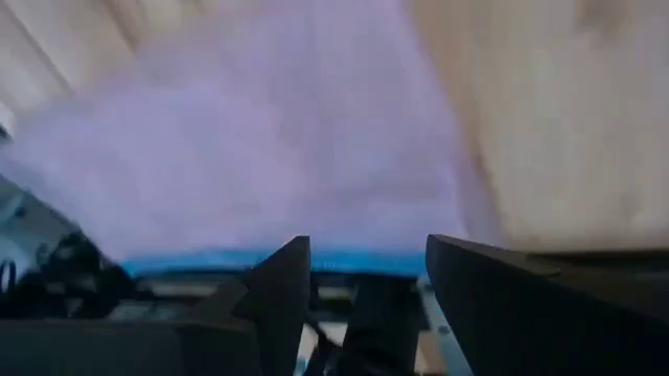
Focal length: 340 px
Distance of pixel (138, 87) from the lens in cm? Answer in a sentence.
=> Its depth is about 26.6 cm.
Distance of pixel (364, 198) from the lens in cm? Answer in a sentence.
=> Its depth is about 25.7 cm.
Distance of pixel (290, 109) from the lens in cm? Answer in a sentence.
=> Its depth is about 23.3 cm.
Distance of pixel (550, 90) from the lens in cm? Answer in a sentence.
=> Its depth is about 18.0 cm.
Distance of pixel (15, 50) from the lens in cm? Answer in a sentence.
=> Its depth is about 28.1 cm.
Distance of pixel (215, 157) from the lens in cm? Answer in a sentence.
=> Its depth is about 28.4 cm.
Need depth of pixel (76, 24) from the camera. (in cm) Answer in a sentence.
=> I'd say 24.8 cm.
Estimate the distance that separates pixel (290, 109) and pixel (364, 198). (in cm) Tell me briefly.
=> About 8.6 cm apart.
